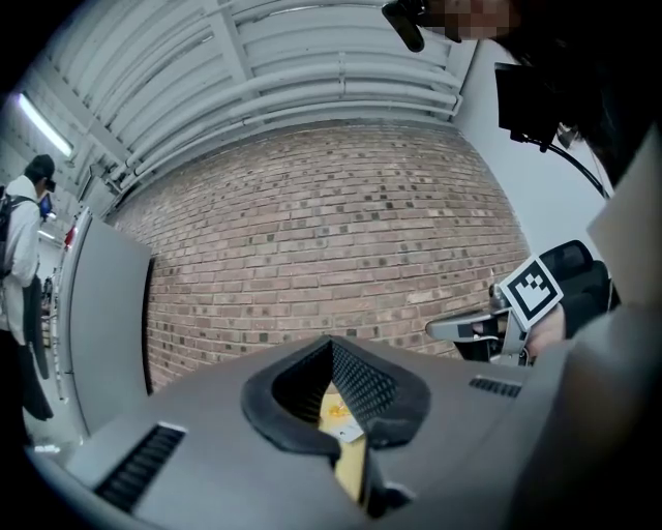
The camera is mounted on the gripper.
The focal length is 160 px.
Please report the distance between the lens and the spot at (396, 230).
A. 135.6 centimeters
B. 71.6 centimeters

B

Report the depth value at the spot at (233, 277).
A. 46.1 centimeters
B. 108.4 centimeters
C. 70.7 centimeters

C

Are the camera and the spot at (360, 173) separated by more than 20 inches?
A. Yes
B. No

A

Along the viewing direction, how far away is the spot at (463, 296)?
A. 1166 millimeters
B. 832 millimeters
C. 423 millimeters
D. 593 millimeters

D

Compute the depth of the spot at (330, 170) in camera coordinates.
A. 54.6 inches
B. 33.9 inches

B

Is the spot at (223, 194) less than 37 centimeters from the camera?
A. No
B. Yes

A

